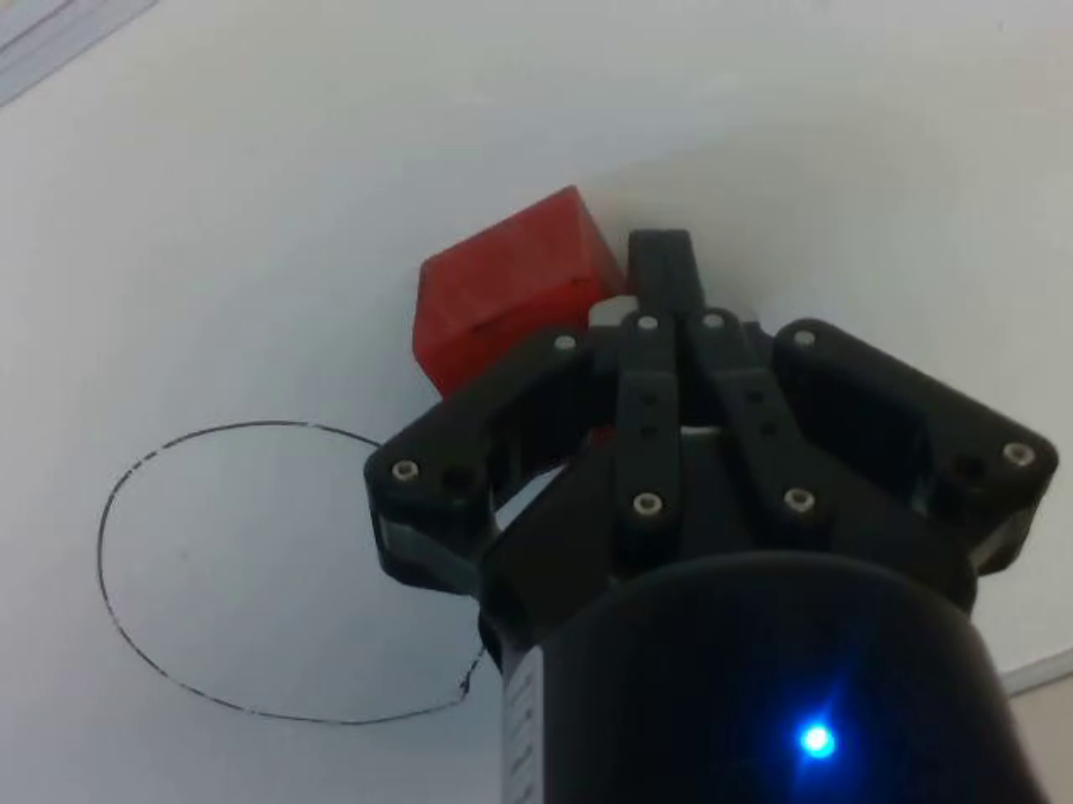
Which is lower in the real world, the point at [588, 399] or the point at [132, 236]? the point at [132, 236]
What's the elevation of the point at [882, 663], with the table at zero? 0.186 m
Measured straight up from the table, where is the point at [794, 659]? 0.186 m
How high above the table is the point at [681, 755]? 0.195 m
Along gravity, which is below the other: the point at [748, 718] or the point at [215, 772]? the point at [215, 772]
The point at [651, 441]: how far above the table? 0.140 m
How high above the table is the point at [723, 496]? 0.148 m
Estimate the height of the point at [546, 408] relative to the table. 0.108 m
